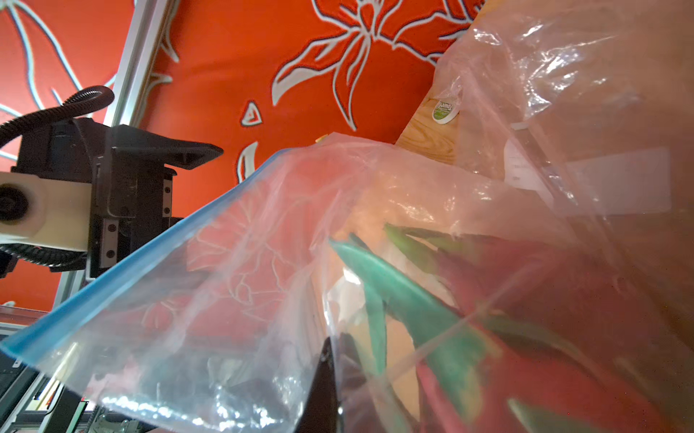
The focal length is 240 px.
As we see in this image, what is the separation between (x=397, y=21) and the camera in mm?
441

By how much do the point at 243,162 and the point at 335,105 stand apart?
0.680 ft

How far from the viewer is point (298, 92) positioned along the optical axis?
0.447m

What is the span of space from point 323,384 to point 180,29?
0.483m

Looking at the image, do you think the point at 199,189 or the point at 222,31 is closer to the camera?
the point at 222,31

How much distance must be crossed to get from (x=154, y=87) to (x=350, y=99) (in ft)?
1.082

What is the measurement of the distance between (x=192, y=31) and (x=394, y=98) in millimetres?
363

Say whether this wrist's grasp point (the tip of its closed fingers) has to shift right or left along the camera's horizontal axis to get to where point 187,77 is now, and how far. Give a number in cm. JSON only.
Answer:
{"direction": "left", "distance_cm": 24.7}

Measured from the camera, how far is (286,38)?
406mm

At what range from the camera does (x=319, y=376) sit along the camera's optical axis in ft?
0.239

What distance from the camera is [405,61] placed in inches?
18.72

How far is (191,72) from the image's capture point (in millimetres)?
391

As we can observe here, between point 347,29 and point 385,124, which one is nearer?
point 347,29

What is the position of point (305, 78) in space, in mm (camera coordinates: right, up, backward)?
(-62, 225, -441)

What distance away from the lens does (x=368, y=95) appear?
48.5 centimetres

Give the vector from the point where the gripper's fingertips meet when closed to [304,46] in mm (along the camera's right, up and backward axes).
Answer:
(-61, 316, -324)

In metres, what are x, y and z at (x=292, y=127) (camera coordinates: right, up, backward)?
(-0.092, 0.151, -0.472)

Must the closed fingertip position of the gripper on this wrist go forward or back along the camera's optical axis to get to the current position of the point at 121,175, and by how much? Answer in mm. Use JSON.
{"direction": "forward", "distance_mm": 104}

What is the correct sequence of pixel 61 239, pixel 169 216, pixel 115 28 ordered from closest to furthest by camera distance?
1. pixel 61 239
2. pixel 169 216
3. pixel 115 28

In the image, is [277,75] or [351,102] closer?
[277,75]

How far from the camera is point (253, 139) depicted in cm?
46.1

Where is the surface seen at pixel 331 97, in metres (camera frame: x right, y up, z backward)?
(-0.016, 0.204, -0.467)

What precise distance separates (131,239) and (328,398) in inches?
9.05

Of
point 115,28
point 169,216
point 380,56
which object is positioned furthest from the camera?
point 380,56

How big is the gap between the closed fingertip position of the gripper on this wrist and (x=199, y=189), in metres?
0.475

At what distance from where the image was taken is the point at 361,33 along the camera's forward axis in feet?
1.423
